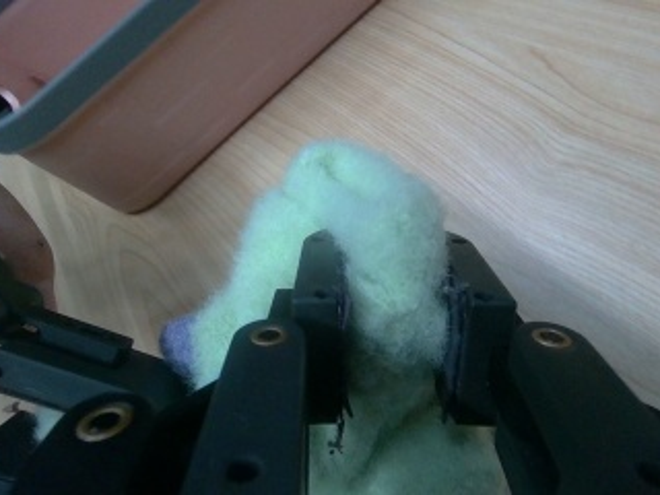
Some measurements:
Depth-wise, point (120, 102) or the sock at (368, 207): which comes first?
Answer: The sock at (368, 207).
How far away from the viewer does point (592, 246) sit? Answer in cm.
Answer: 16.3 cm.
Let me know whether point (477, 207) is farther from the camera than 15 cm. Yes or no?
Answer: Yes.
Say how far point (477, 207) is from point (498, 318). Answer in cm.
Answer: 12.6 cm.
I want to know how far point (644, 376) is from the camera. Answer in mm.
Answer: 139 mm.
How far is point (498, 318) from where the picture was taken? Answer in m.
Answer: 0.072 m.
